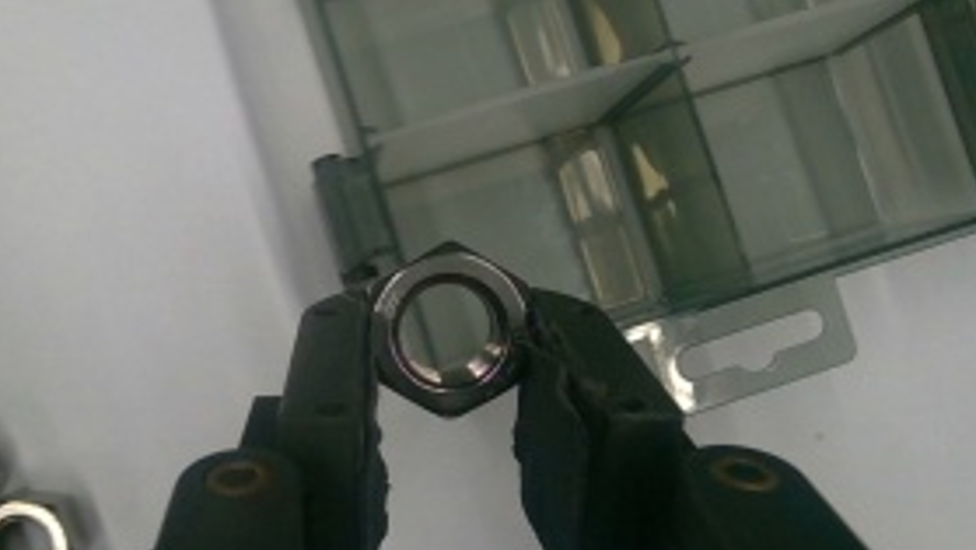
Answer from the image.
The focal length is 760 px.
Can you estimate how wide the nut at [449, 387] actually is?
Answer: about 0.019 metres
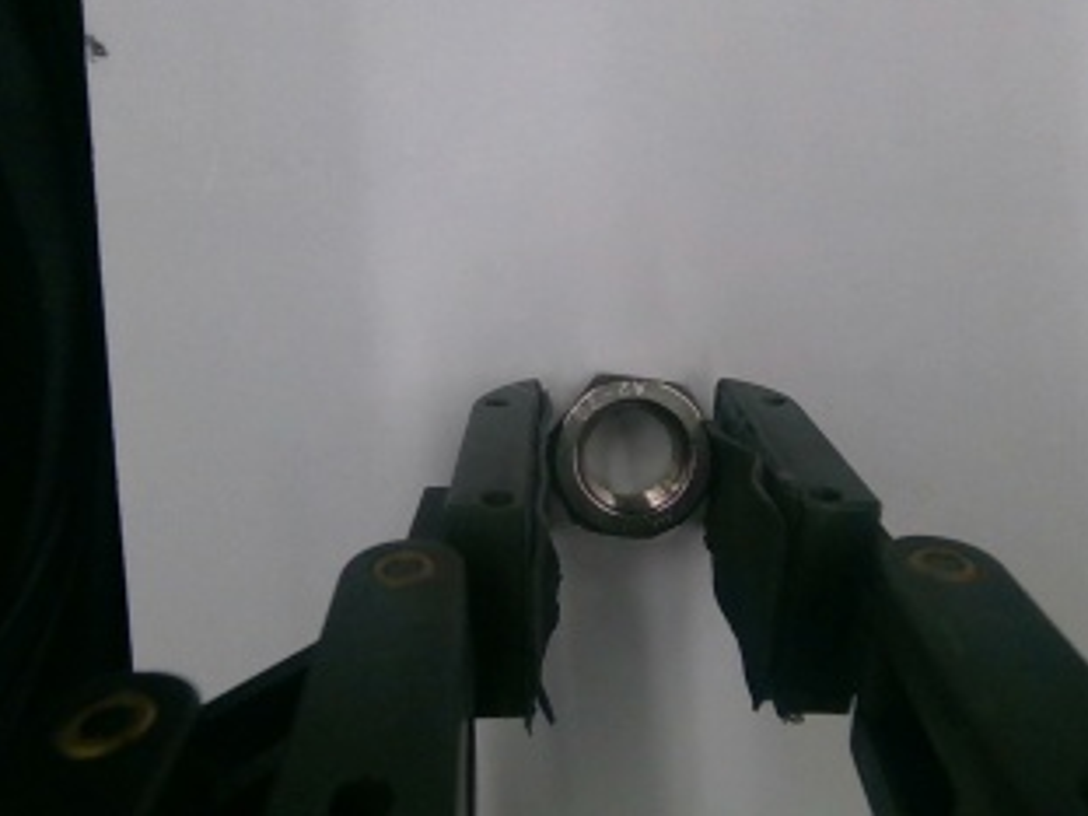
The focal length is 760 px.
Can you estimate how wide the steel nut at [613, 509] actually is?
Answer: about 0.018 metres
